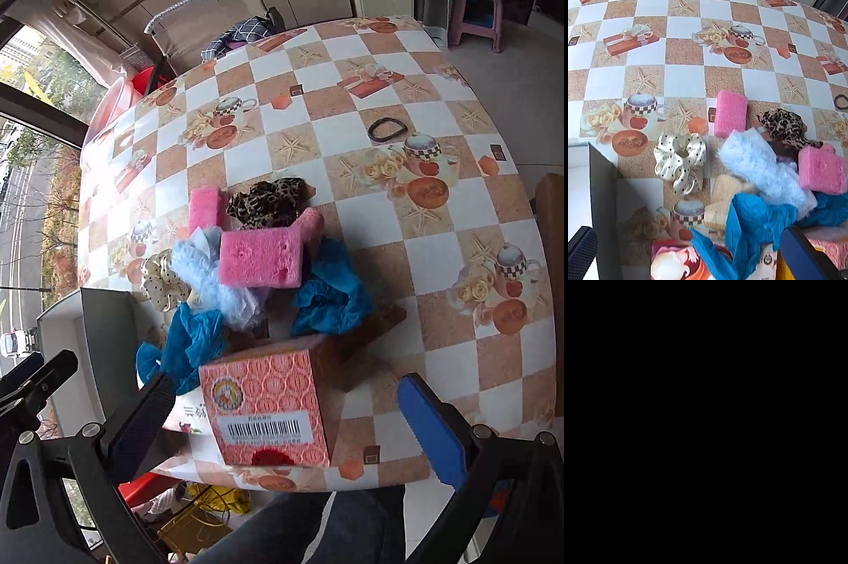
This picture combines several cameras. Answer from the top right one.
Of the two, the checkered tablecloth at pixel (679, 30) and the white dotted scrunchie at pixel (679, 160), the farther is the checkered tablecloth.
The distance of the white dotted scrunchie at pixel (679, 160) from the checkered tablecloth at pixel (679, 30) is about 27.0 cm.
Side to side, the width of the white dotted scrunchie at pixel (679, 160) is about 6.3 cm.
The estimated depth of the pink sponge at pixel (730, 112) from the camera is 30.9 cm.
